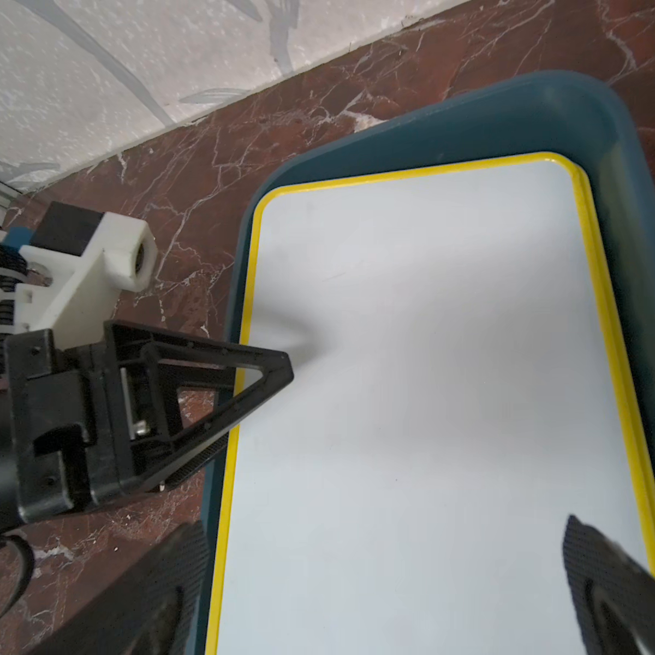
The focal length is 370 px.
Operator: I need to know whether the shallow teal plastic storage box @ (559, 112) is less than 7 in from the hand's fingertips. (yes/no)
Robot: no
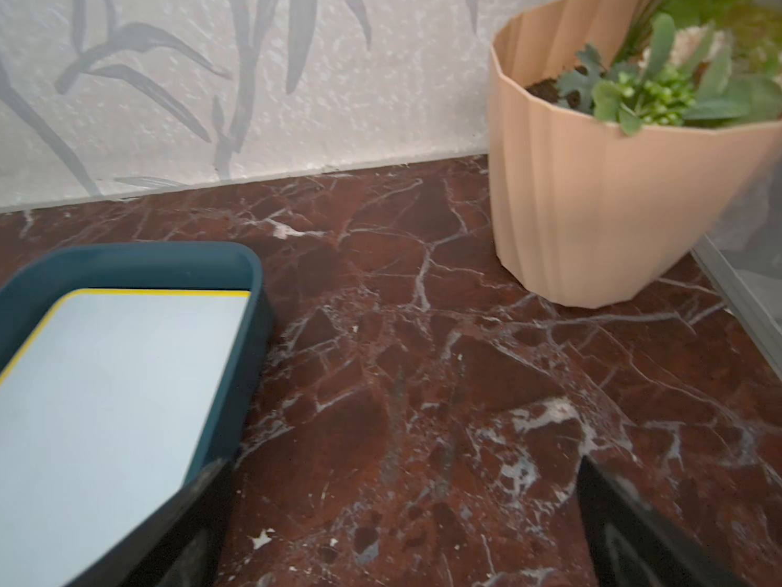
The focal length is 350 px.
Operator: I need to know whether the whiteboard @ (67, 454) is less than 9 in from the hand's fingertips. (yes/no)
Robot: no
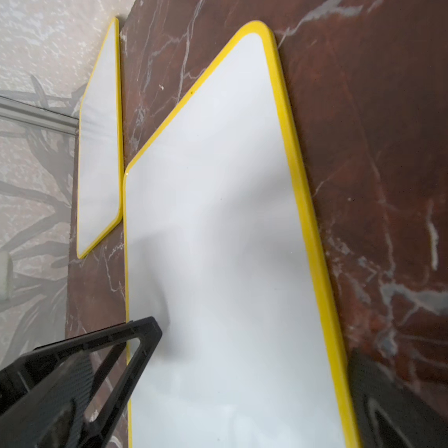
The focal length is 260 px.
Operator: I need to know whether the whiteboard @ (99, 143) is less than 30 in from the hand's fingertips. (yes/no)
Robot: yes
